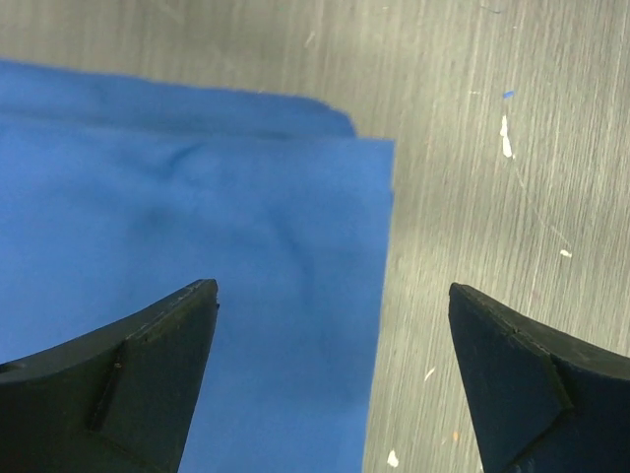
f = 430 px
i need the depth for point column 498, row 38
Its depth is about 0.272 meters.
Estimate the camera's range to point column 89, row 140.
Depth: 0.194 meters.
is point column 617, row 231 further away than 0.13 meters from cam
(Y/N)
Y
